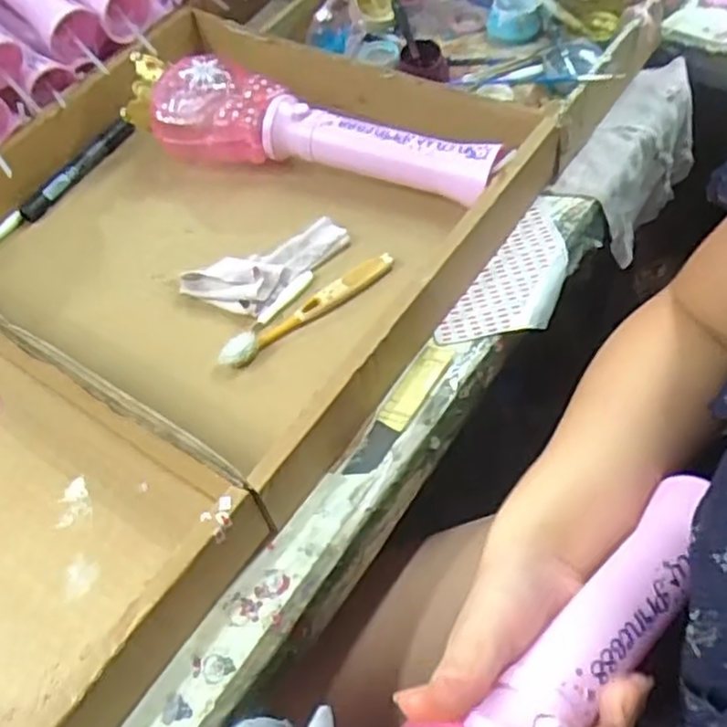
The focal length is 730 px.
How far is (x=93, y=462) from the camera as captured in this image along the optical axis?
0.455 m

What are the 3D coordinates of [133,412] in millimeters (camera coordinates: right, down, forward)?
(-132, 28, 416)

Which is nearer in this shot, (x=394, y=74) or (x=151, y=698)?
(x=151, y=698)

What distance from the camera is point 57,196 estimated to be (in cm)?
60.1

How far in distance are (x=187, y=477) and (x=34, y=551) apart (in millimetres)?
97

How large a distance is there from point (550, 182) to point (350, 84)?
0.201 metres

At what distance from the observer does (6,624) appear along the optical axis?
1.315 ft

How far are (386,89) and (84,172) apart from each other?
0.854 ft

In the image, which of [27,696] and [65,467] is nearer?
[27,696]

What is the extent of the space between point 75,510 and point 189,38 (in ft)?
1.454

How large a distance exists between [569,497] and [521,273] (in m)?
0.200

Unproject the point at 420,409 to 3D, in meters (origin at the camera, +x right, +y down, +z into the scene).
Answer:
(0.036, 0.029, 0.456)

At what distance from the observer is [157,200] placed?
1.933 ft

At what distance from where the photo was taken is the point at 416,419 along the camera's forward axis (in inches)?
17.86

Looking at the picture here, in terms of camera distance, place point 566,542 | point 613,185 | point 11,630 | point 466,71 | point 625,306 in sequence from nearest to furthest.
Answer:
1. point 566,542
2. point 11,630
3. point 613,185
4. point 466,71
5. point 625,306

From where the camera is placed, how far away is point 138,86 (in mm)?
584

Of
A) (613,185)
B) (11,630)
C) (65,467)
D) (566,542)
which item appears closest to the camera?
(566,542)

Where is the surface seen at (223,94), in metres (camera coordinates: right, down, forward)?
(-0.108, -0.207, 0.559)

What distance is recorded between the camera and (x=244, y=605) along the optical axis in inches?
15.73

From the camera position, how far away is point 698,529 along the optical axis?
322mm

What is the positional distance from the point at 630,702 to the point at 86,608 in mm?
284

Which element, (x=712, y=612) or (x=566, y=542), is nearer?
(x=712, y=612)

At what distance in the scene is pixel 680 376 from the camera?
386 mm
